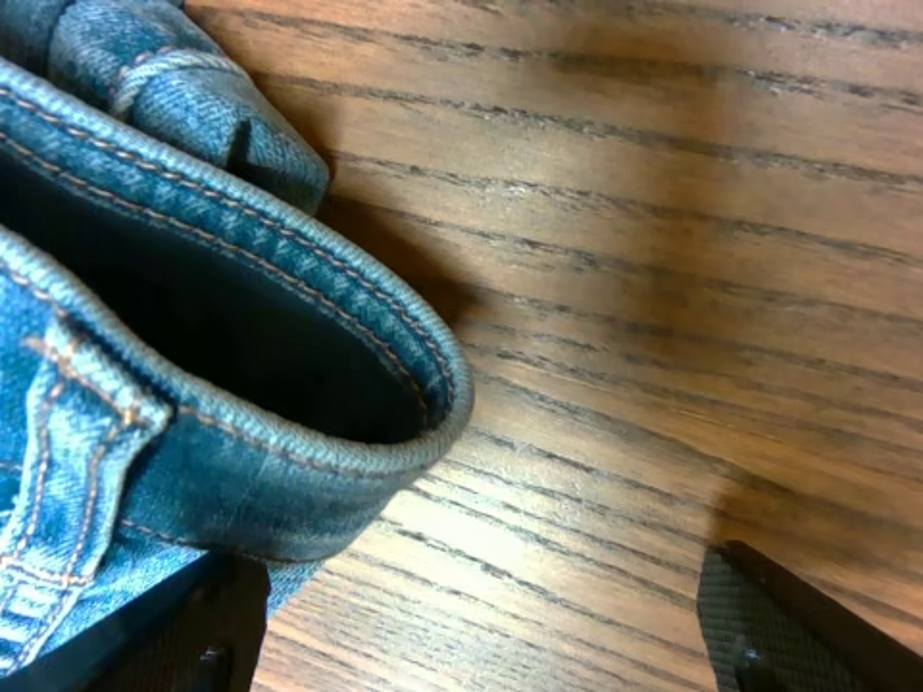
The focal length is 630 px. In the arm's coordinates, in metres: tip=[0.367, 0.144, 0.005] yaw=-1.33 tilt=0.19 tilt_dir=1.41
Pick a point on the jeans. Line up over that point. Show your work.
Jeans: pixel (174, 383)
Where the gripper would land: (496, 517)
Offset right in the image ≈ -0.033 m
Offset up in the image ≈ 0.036 m
Image right, in the arm's axes = (cos(yaw), sin(yaw)) = (cos(-1.33), sin(-1.33)) = (0.238, -0.971)
Image up, in the arm's axes = (-sin(yaw), cos(yaw)) = (0.971, 0.238)
Move = offset right × image right + offset up × image up = -0.033 × (0.238, -0.971) + 0.036 × (0.971, 0.238) = (0.027, 0.041) m
New position = tip + move = (0.367, 0.144) + (0.027, 0.041) = (0.394, 0.185) m
Distance to move = √(0.027² + 0.041²) = 0.049 m
Lined up to begin with (within 0.02 m)? 0.049 ≥ 0.02, so no
